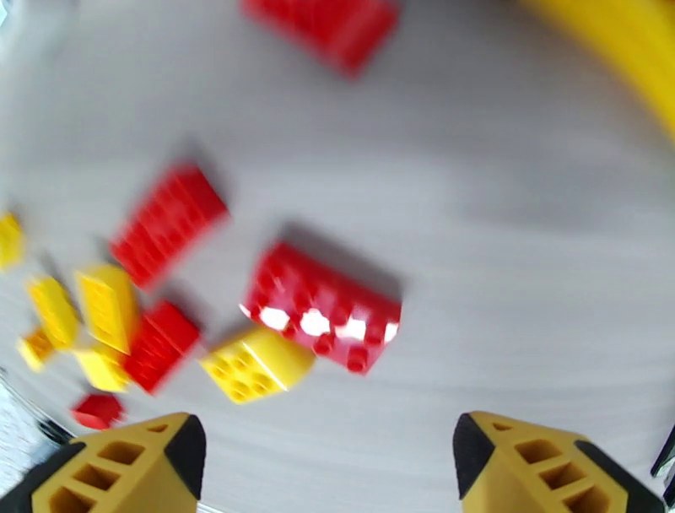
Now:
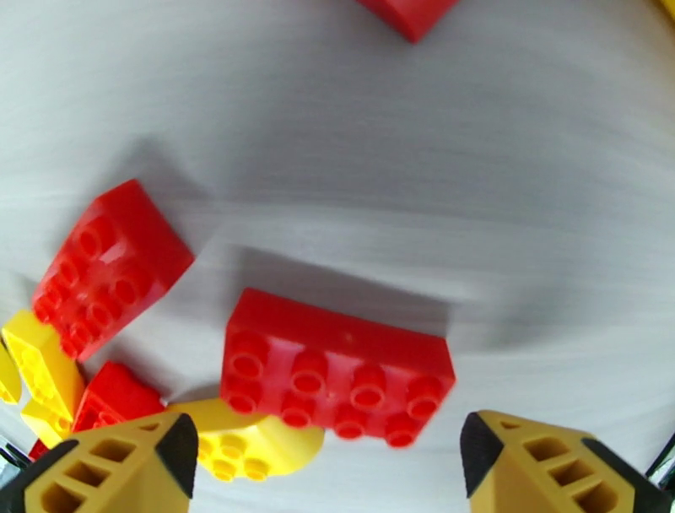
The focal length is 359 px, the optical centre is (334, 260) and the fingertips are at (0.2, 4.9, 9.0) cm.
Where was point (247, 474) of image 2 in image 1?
[256, 390]
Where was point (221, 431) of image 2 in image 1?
[239, 348]
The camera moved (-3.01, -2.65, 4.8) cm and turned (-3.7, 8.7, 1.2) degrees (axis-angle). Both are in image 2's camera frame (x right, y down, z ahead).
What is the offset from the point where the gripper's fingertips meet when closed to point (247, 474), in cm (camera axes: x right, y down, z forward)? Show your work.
In image 1: (256, 390)
Lens distortion: too large to triangulate
Depth ≈ 11.3 cm
Right of the camera ≈ -3.3 cm
Down from the camera ≈ 8.1 cm
From the fingertips = (right, down, depth) - fingertips = (-3.3, 8.1, 11.3) - (0.2, 4.9, 9.0) = (-3.5, 3.2, 2.3) cm
Is that point where the fingertips would close? no
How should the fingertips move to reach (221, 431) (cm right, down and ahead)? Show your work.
In image 1: (239, 348)
Lens distortion: too large to triangulate
Depth ≈ 10.7 cm
Right of the camera ≈ -3.9 cm
Down from the camera ≈ 5.9 cm
From the fingertips = (right, down, depth) - fingertips = (-3.9, 5.9, 10.7) - (0.2, 4.9, 9.0) = (-4.1, 1.0, 1.7) cm
Is that point where the fingertips would close? maybe
